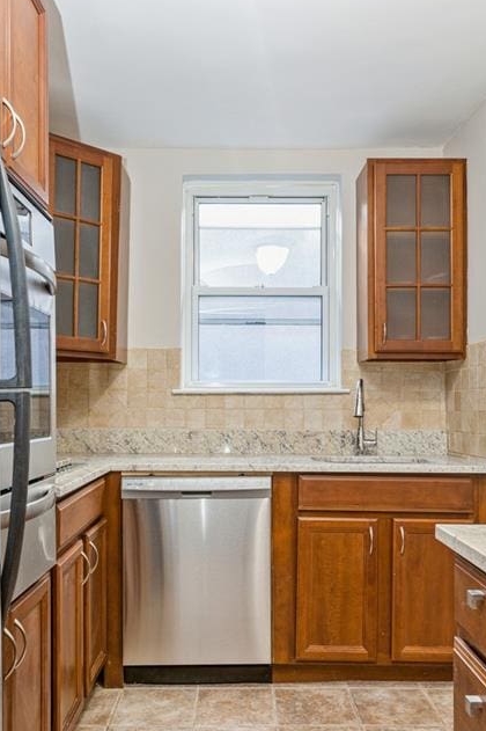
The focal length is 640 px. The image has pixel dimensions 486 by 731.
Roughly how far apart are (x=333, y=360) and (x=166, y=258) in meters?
1.04

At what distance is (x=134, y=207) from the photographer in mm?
3412

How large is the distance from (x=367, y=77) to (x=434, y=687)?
2.54m

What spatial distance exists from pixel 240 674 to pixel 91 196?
224 cm

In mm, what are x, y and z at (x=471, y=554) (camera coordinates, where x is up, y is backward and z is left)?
(-399, -1335, -484)

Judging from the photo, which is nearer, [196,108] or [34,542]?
[34,542]

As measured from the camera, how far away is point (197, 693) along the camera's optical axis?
261 centimetres

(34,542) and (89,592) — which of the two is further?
(89,592)

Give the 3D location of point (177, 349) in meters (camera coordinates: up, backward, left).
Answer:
(0.08, -3.38, 0.34)

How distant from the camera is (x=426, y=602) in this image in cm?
266

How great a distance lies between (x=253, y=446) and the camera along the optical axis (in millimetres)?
3302

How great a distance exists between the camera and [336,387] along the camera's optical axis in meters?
3.36

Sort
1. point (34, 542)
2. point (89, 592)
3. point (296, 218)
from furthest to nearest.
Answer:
point (296, 218)
point (89, 592)
point (34, 542)

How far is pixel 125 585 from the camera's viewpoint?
8.76ft

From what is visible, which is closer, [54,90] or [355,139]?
[54,90]

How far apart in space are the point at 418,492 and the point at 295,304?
126 centimetres

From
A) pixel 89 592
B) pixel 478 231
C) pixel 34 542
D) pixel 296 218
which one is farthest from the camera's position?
pixel 296 218

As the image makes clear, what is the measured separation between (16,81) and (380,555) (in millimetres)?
2175

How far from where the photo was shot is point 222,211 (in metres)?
3.51

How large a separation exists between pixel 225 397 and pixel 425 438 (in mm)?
1062

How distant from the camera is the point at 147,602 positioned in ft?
8.77

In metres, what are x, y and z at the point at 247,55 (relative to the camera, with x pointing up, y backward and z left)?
(1.18, -2.46, -0.02)

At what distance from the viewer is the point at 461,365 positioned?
311 centimetres
